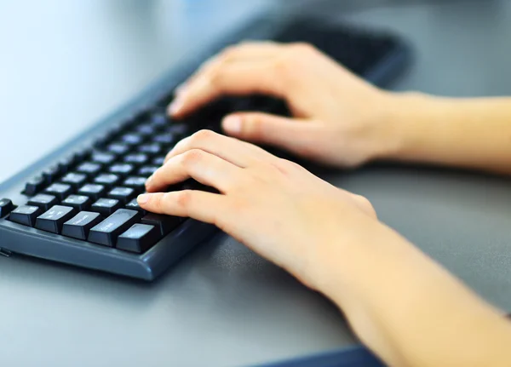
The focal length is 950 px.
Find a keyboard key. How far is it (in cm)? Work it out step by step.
Location: (113, 226)
Edge pixels: (90, 241), (138, 212)
Size in pixels = sqrt((138 - 90)^2 + (241 - 212)^2) = 56 px
True size: about 3.2 cm
Depth = focal length * true size / size in pixels = 950 * 3.2 / 56 = 54.3 cm
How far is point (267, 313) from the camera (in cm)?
51.1
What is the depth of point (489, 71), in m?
0.802
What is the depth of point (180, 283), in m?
0.537
